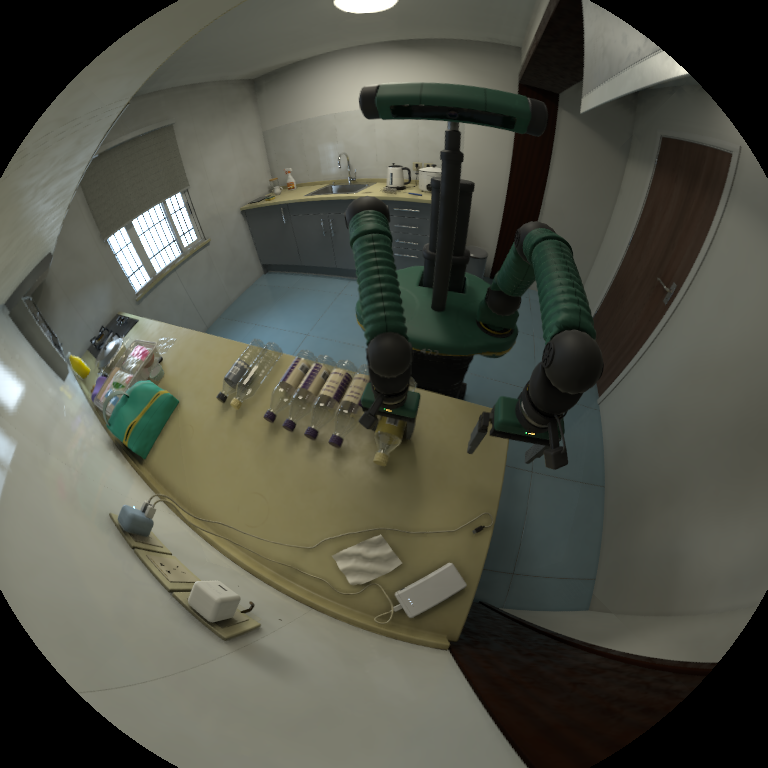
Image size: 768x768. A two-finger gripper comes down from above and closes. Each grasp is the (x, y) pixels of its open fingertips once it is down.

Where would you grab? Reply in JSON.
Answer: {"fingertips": [[416, 575], [436, 607]]}

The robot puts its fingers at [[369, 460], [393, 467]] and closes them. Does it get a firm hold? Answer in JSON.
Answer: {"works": true}

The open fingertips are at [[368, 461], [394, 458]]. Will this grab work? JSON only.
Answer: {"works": true}

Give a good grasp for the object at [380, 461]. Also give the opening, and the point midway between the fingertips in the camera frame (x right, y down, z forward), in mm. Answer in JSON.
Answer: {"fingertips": [[366, 458], [396, 465]], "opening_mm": 70, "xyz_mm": [-6, 176, 575]}

